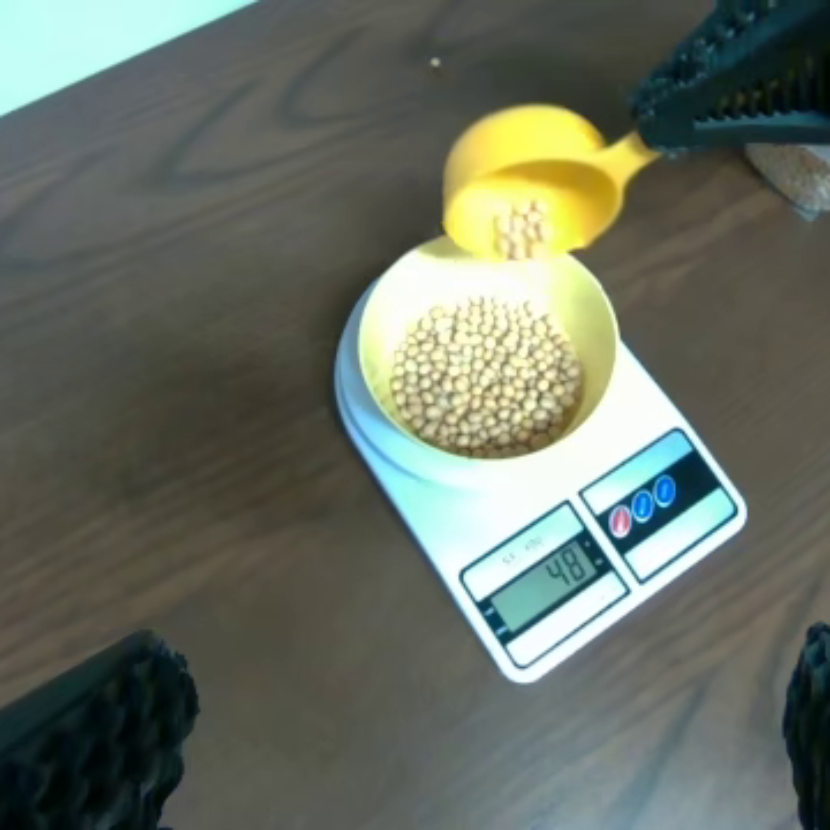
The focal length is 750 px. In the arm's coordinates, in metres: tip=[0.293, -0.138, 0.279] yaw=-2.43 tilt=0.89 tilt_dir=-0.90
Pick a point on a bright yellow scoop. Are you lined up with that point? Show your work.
Bright yellow scoop: at (529, 153)
Going straight down, the gripper lands at: (467, 738)
Offset right in the image ≈ 0.014 m
Offset up in the image ≈ 0.169 m
Image right, in the arm's axes = (cos(yaw), sin(yaw)) = (cos(-2.43), sin(-2.43)) = (-0.757, -0.653)
Image up, in the arm's axes = (-sin(yaw), cos(yaw)) = (0.653, -0.757)
Move = offset right · image right + offset up · image up = 0.014 · (-0.757, -0.653) + 0.169 · (0.653, -0.757) = (0.100, -0.137) m
New position = tip + move = (0.293, -0.138) + (0.100, -0.137) = (0.393, -0.275) m
Distance to move = √(0.100² + (-0.137)²) = 0.170 m
Lined up (within 0.02 m)? 0.170 ≥ 0.02, so no
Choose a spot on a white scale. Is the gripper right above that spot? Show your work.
White scale: at (554, 552)
Going straight down, the gripper lands at: (467, 738)
Offset right in the image ≈ 0.040 m
Offset up in the image ≈ 0.085 m
Image right, in the arm's axes = (cos(yaw), sin(yaw)) = (cos(-2.43), sin(-2.43)) = (-0.757, -0.653)
Image up, in the arm's axes = (-sin(yaw), cos(yaw)) = (0.653, -0.757)
Move = offset right · image right + offset up · image up = 0.040 · (-0.757, -0.653) + 0.085 · (0.653, -0.757) = (0.025, -0.090) m
New position = tip + move = (0.293, -0.138) + (0.025, -0.090) = (0.318, -0.228) m
Distance to move = √(0.025² + (-0.090)²) = 0.093 m
Lined up (within 0.02 m)? 0.093 ≥ 0.02, so no
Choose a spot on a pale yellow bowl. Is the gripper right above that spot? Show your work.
Pale yellow bowl: at (436, 277)
Going straight down, the gripper lands at: (467, 738)
Offset right in the image ≈ -0.021 m
Offset up in the image ≈ 0.212 m
Image right, in the arm's axes = (cos(yaw), sin(yaw)) = (cos(-2.43), sin(-2.43)) = (-0.757, -0.653)
Image up, in the arm's axes = (-sin(yaw), cos(yaw)) = (0.653, -0.757)
Move = offset right · image right + offset up · image up = -0.021 · (-0.757, -0.653) + 0.212 · (0.653, -0.757) = (0.154, -0.147) m
New position = tip + move = (0.293, -0.138) + (0.154, -0.147) = (0.447, -0.285) m
Distance to move = √(0.154² + (-0.147)²) = 0.213 m
Lined up (within 0.02 m)? 0.213 ≥ 0.02, so no
